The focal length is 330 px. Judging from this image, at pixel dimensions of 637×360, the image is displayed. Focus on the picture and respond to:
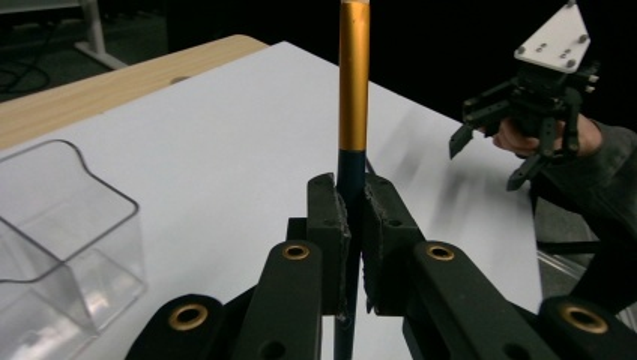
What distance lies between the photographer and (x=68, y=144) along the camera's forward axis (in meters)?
0.18

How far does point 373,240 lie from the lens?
3.29 inches

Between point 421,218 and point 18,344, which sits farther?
point 421,218

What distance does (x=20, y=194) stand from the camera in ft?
0.57

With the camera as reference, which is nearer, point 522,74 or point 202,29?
point 522,74

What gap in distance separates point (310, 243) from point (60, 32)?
2.19 metres

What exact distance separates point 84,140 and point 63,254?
0.460 feet

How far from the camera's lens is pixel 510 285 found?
0.33 m

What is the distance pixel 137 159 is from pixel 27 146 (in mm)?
91

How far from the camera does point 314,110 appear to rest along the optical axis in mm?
482

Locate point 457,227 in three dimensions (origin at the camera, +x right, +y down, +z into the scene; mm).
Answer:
(162, 55, 375)

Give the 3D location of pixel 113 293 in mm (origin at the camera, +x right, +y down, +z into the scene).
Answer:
(-122, 69, 194)

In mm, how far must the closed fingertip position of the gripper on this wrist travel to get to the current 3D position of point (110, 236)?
128

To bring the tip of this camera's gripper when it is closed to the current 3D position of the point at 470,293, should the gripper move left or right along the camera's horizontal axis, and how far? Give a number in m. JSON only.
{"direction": "right", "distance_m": 0.017}

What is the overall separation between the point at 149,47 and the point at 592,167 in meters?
2.01

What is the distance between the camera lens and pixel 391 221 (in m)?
0.08

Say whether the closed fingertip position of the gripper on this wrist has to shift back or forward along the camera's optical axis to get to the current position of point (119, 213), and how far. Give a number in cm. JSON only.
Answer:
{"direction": "forward", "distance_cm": 7.6}

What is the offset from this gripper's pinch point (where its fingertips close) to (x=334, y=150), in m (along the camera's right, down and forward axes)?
(0.011, -0.043, 0.306)

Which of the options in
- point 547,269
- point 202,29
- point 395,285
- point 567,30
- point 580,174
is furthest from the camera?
point 202,29

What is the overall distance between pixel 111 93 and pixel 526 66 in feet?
1.57

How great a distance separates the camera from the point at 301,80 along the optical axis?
0.54m

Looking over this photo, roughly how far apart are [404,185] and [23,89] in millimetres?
1580

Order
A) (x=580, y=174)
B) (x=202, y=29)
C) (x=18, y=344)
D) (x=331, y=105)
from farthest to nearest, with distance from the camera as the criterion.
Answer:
1. (x=202, y=29)
2. (x=331, y=105)
3. (x=580, y=174)
4. (x=18, y=344)

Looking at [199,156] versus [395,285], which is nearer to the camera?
[395,285]

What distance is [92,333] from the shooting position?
0.20 metres

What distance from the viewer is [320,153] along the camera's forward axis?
1.332 feet

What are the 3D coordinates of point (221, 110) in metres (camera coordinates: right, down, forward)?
(-0.122, -0.089, 0.416)
